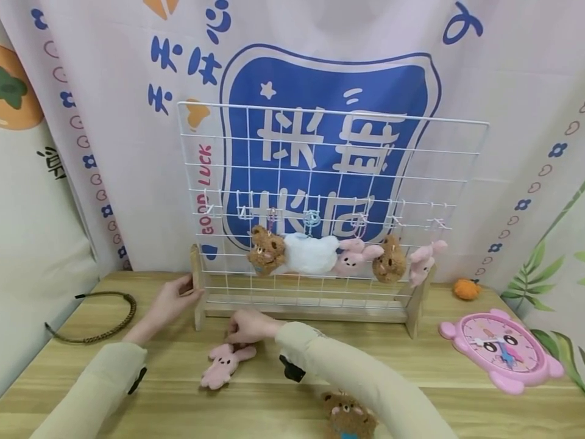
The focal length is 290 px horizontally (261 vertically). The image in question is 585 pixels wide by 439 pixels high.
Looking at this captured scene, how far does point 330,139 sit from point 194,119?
248 millimetres

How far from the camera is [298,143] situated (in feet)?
1.870

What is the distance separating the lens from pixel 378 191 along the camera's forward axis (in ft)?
2.093

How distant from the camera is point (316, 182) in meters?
0.608

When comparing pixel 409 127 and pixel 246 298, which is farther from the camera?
pixel 246 298

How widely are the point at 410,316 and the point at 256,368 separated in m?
0.340

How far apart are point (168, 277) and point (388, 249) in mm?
532

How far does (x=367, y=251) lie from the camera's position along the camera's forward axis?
1.688 ft

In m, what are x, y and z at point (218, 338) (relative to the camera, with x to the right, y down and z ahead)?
(-0.150, 0.269, 0.596)

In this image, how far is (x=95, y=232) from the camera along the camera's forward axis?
2.196ft

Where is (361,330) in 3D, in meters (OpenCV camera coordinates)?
(0.147, 0.266, 0.628)

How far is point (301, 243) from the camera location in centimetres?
50.8

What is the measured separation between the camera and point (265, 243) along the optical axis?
50.3 cm

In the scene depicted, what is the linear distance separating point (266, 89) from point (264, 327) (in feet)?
1.466

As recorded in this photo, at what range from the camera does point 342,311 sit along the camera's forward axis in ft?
2.106

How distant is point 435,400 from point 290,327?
283mm

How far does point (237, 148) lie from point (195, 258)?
24.6cm

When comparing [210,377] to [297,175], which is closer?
[210,377]

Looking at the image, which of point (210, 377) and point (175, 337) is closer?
point (210, 377)

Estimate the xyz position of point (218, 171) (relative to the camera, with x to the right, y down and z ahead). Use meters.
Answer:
(-0.147, -0.105, 0.583)

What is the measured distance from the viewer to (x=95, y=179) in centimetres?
64.5
